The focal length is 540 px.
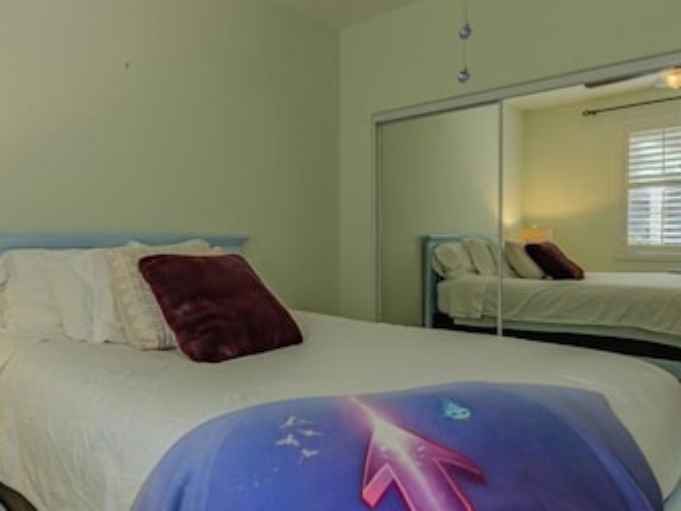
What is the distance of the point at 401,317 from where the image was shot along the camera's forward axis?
372cm

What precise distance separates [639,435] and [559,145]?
88.1 inches

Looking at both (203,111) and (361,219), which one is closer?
(203,111)

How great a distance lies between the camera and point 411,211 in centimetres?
368

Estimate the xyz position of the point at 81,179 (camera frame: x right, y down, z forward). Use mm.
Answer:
(-1187, -349, 2257)

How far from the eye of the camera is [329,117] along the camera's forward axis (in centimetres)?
379

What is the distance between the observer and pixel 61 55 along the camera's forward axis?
7.08 feet

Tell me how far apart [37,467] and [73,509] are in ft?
0.71

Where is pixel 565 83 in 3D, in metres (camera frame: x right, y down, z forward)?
(1.13, -0.91, 3.08)

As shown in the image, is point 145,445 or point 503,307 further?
point 503,307

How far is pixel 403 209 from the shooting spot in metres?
3.72

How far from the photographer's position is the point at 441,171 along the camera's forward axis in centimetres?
356

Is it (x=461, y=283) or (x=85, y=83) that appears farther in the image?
(x=461, y=283)

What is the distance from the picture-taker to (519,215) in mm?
3311

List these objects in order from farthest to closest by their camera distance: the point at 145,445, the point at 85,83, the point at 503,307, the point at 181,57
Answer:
the point at 503,307 > the point at 181,57 > the point at 85,83 > the point at 145,445

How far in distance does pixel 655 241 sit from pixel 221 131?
227cm

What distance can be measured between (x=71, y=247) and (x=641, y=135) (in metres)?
2.81

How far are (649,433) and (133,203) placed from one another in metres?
2.12

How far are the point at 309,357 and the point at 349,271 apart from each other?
2.22 m

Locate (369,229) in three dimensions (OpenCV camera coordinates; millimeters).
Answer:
(159, -183, 3773)

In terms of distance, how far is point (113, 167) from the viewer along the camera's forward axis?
2.39 metres

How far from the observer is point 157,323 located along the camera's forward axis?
1743mm

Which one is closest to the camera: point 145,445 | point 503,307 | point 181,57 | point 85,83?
point 145,445
